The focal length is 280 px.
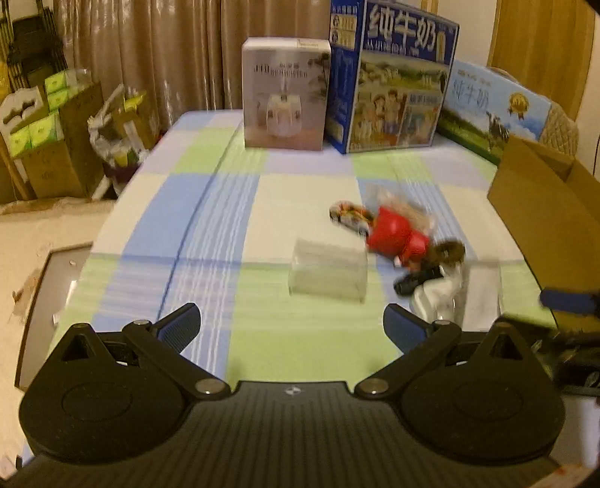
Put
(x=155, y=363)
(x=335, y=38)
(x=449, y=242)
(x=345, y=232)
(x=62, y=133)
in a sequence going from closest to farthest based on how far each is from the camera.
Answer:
(x=155, y=363) < (x=449, y=242) < (x=345, y=232) < (x=335, y=38) < (x=62, y=133)

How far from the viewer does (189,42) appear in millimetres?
1115

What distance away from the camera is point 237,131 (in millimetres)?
521

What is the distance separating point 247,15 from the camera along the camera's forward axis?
1045mm

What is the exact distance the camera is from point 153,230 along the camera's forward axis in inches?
12.53

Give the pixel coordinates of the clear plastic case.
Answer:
(327, 274)

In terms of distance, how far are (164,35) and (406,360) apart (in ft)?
5.251

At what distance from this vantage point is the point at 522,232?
312 mm

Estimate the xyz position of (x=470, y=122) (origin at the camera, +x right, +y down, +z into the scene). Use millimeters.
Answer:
(409, -265, 508)

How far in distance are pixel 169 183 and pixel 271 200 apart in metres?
0.163

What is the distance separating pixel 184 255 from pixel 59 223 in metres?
0.797

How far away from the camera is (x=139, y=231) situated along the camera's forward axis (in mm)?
315

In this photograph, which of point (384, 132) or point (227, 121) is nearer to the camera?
point (384, 132)

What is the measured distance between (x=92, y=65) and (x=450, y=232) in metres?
1.823

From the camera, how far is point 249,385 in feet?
0.198

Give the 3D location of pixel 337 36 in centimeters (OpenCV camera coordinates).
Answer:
(7.2, -32.2, 36.1)

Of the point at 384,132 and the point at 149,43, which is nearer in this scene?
the point at 384,132

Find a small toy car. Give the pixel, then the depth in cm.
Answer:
[351,218], 32.7 cm

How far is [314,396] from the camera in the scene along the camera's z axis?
57mm
